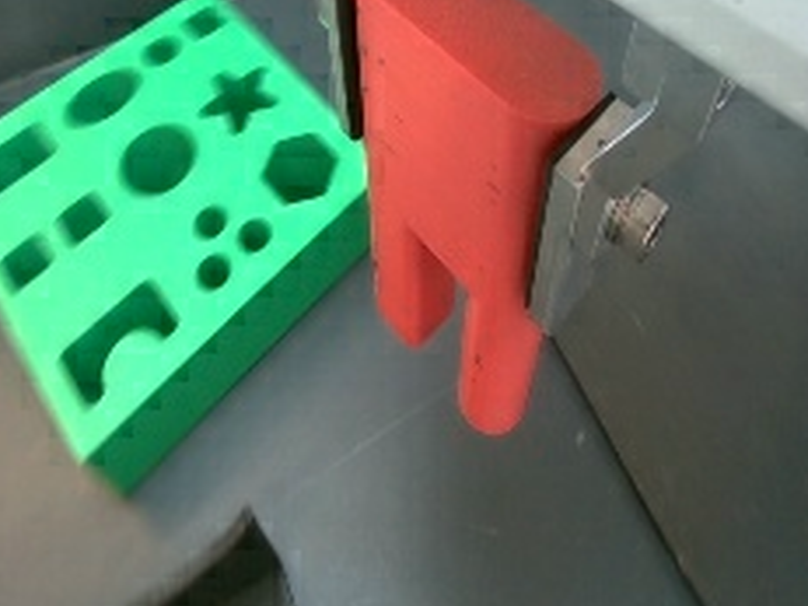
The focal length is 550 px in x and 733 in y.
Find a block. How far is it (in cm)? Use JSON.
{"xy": [166, 211], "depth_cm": 36.5}
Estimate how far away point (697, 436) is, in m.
0.314
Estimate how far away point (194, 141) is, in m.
0.397
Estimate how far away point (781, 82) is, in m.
0.067
